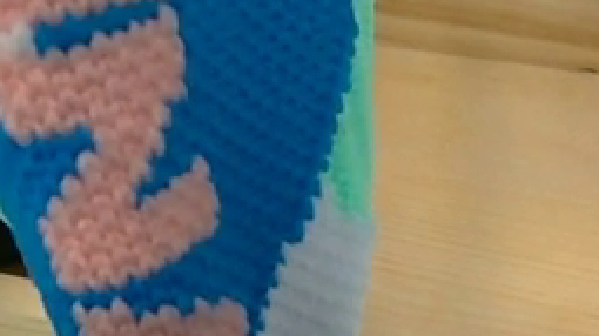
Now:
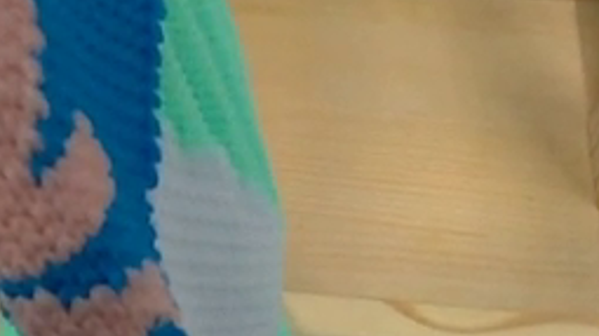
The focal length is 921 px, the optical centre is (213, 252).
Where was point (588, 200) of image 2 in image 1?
out of view
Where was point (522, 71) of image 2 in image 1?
out of view
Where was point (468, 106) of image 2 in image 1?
out of view
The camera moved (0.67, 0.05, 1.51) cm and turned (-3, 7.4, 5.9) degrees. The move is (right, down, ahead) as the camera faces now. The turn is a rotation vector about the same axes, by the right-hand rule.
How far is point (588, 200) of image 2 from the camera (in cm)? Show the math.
Match in image 1: out of view, so can't triangulate
Depth ≈ 38.9 cm
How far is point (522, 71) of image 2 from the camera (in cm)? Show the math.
Match in image 1: out of view, so can't triangulate
Depth ≈ 42.7 cm
